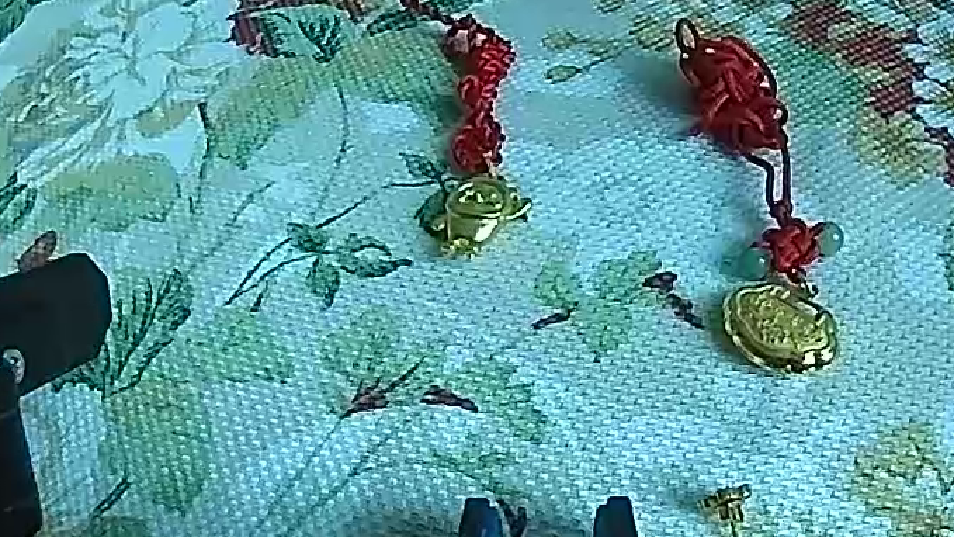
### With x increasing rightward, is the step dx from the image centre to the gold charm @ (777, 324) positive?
yes

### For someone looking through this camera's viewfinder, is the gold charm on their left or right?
right

